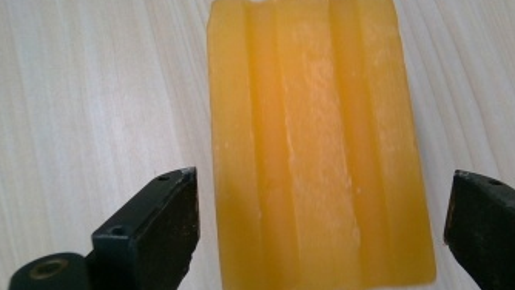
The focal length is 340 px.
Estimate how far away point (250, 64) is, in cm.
11.8
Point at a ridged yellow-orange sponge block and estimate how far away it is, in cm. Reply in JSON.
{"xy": [324, 230], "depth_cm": 10.9}
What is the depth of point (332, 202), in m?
0.11
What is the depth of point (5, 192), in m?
0.19
